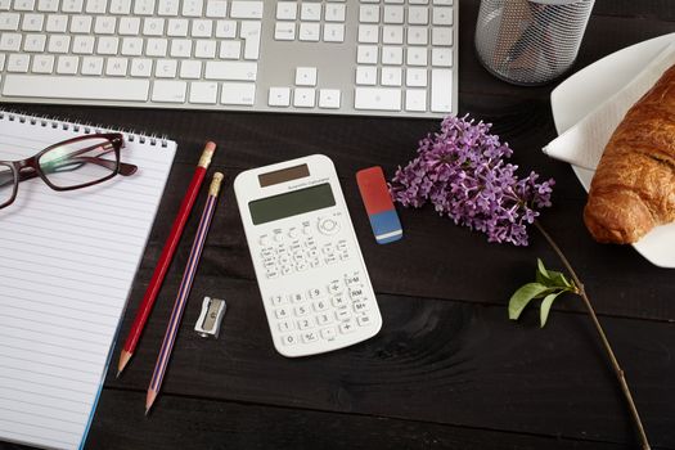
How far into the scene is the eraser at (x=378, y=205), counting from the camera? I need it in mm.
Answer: Relative to the camera, the eraser at (x=378, y=205) sits at a depth of 694 millimetres.
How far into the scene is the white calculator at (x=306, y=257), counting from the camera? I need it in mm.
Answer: Relative to the camera, the white calculator at (x=306, y=257) sits at a depth of 678 millimetres.
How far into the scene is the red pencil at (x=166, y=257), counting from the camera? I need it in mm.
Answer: Relative to the camera, the red pencil at (x=166, y=257) sits at a depth of 685 millimetres.
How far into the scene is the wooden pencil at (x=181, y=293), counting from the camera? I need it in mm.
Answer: Relative to the camera, the wooden pencil at (x=181, y=293) sits at a depth of 676 millimetres.
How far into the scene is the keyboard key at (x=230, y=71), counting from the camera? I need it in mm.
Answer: Relative to the camera, the keyboard key at (x=230, y=71) sits at a depth of 725 millimetres.
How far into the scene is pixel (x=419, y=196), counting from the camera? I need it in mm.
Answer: Relative to the camera, pixel (x=419, y=196) sits at a depth of 687 millimetres.
